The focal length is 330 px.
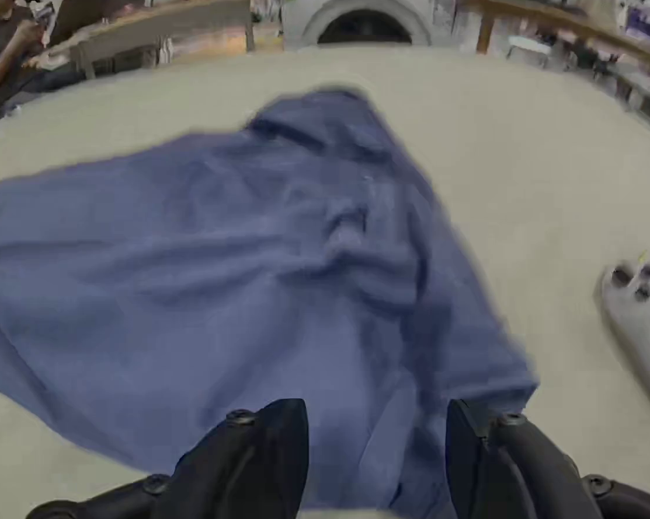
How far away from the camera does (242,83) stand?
1.677ft

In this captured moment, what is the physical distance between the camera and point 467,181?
0.266 meters

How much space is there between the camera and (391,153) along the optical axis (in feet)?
0.860

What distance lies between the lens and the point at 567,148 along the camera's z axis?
31.8 centimetres

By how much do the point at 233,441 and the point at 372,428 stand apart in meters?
0.081

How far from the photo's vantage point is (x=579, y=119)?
398mm

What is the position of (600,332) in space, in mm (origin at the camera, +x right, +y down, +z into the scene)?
(169, 47, 154)

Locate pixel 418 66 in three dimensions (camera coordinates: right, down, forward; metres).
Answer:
(0.173, -0.386, 0.569)

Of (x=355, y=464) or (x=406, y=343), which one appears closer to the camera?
(x=355, y=464)

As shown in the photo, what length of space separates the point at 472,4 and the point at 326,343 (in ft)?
3.962

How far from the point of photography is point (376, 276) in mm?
184

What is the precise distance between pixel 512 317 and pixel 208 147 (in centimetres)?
26.1

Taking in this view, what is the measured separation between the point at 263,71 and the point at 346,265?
0.538 m

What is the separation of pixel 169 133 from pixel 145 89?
1.125ft

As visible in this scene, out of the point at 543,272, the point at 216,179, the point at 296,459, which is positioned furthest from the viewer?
the point at 216,179

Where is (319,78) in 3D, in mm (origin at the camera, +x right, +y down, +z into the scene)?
(-18, -300, 501)

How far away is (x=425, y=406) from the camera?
135 mm

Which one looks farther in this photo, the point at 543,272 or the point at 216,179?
the point at 216,179

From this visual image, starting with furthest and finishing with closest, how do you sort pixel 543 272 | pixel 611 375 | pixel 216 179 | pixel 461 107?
pixel 461 107 > pixel 216 179 > pixel 543 272 > pixel 611 375

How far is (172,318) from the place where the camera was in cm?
18.3

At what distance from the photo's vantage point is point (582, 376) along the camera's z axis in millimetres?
139

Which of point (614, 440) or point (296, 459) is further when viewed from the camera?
point (614, 440)

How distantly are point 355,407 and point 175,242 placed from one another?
0.155m
